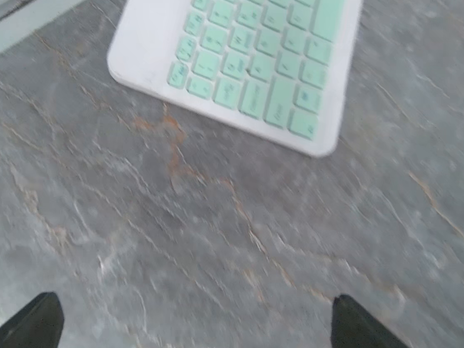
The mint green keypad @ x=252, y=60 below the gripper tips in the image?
no
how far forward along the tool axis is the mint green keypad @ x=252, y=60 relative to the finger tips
about 132 millimeters
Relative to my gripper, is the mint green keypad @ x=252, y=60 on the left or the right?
right
